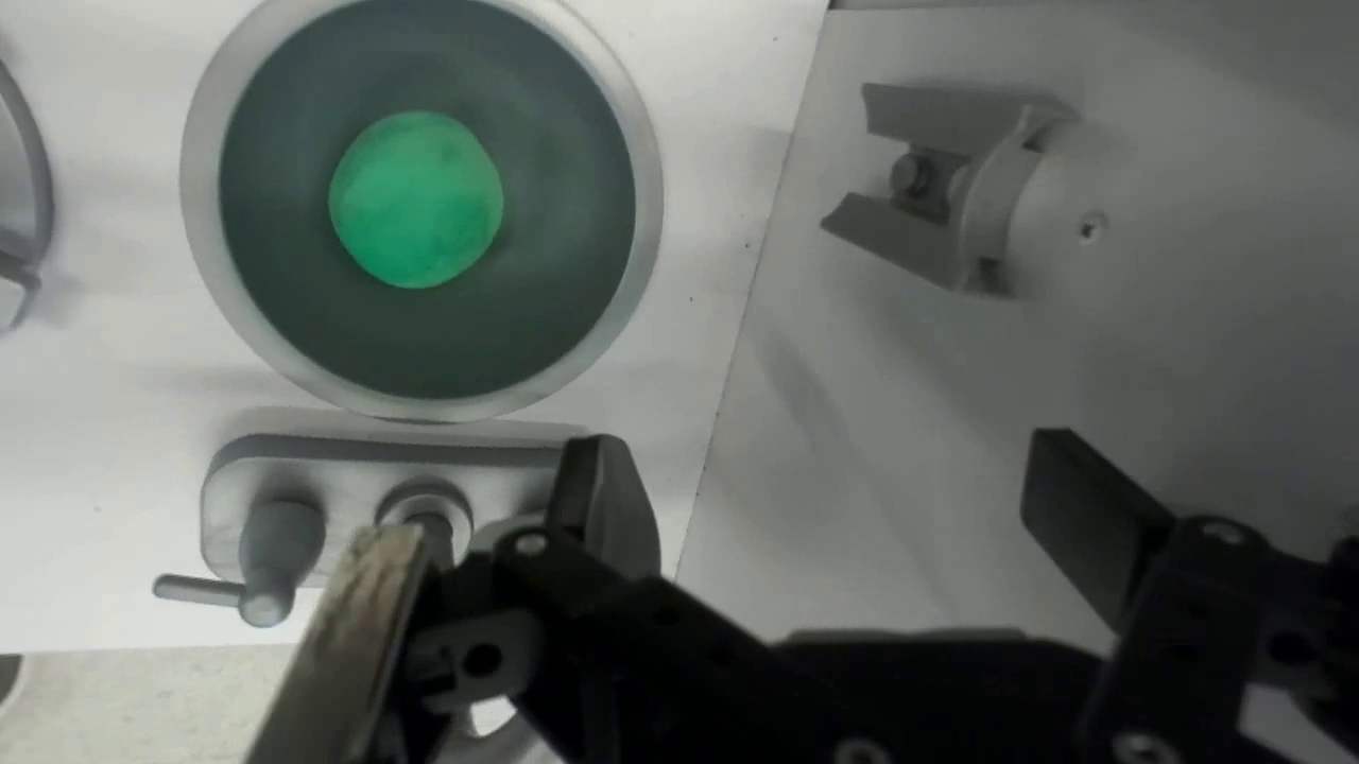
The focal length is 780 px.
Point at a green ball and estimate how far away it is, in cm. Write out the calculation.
Pixel: (417, 192)
Edge pixels: (346, 250), (483, 150)
Span in the image = √((483 - 346)² + (250 - 150)²) = 170 px
Physical span ≈ 6.3 cm
Distance from the camera = focal length × physical span / span in the image = 780 × 6.3 / 170 = 28.9 cm
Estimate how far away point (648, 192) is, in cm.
29.6
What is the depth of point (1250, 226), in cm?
13.5
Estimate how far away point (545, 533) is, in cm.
11.8
